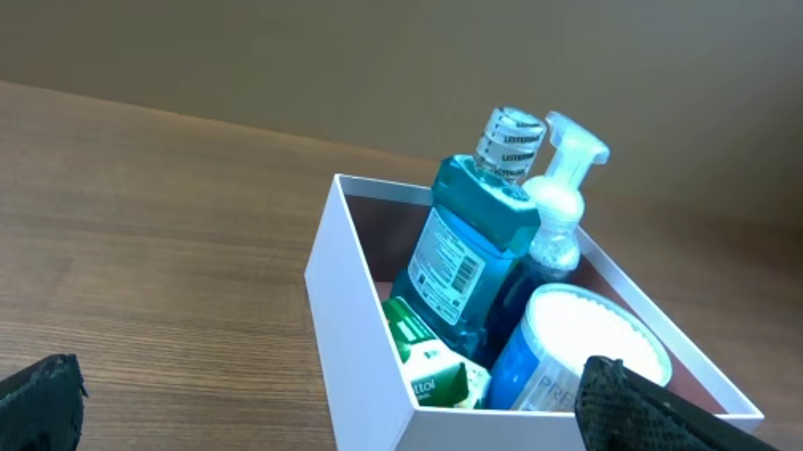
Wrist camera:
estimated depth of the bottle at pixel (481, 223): 0.300 m
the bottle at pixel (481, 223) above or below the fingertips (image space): above
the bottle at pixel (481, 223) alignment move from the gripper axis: right by 0.087 m, down by 0.073 m
